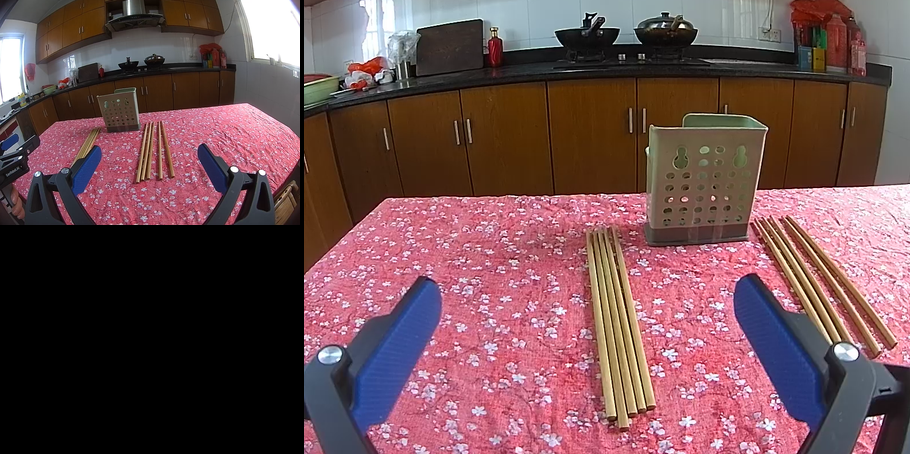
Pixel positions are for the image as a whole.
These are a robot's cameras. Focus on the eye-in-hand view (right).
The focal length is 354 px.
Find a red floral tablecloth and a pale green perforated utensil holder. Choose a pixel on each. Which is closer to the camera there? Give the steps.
Red floral tablecloth: at (488, 324), depth: about 28.7 cm
Pale green perforated utensil holder: at (706, 181), depth: about 37.3 cm
Depths: 28.7 < 37.3
Closer to the camera: red floral tablecloth
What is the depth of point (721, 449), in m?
0.165
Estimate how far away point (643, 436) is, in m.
0.183
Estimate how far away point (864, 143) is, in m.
1.555
